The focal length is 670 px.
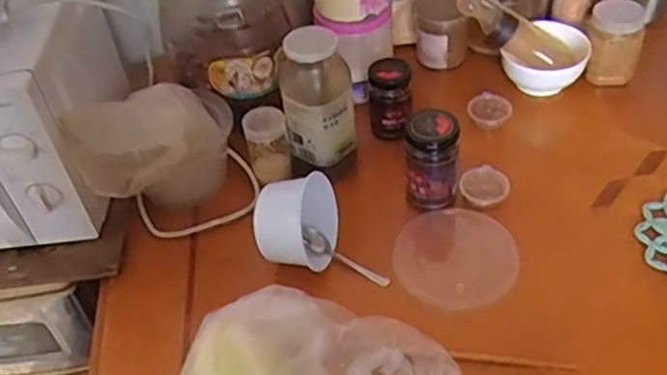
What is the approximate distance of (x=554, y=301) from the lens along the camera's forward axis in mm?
737

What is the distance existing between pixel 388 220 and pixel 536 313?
0.941 feet

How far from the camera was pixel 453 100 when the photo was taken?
102.3cm

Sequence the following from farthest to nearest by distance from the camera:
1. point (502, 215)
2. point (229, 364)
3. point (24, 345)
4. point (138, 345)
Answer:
point (24, 345)
point (502, 215)
point (138, 345)
point (229, 364)

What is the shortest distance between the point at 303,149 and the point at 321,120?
61 millimetres

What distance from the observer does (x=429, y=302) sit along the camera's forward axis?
74.9 centimetres

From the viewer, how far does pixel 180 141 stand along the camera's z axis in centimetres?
72.0

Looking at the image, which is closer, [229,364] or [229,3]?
[229,364]

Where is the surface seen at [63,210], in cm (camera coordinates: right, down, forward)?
(-31.3, 2.6, 77.3)

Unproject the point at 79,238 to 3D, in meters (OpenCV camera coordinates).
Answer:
(-0.306, 0.061, 0.806)

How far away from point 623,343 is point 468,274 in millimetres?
176

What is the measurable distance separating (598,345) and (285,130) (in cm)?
43.9

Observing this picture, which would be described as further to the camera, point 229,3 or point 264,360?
point 229,3

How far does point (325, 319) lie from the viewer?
0.692 meters

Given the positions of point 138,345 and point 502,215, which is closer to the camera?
point 138,345

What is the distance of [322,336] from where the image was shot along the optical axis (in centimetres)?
66.1

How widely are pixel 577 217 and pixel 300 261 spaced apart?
33.9cm

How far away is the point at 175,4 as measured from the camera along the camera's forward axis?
85.5cm

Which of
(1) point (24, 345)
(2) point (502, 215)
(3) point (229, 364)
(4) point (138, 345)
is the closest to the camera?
(3) point (229, 364)

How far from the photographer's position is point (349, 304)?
2.504 feet

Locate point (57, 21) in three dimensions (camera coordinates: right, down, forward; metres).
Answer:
(-0.314, -0.189, 0.759)

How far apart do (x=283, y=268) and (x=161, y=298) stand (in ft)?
0.472

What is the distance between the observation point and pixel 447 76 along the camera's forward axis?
1.031 m
